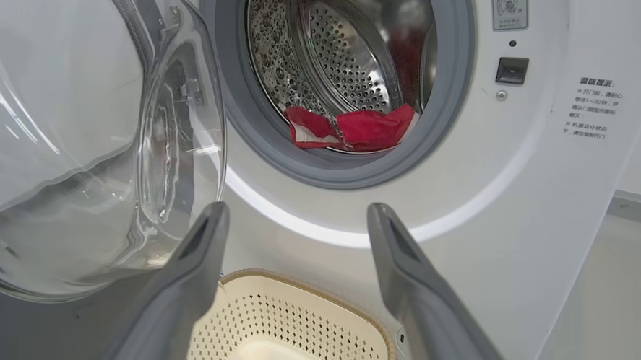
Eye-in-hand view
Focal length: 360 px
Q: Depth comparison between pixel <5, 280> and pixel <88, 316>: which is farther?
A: pixel <88, 316>
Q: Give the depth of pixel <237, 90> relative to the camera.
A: 19.0 inches
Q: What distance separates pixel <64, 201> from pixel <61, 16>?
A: 4.5 inches
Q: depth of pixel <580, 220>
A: 12.3 inches
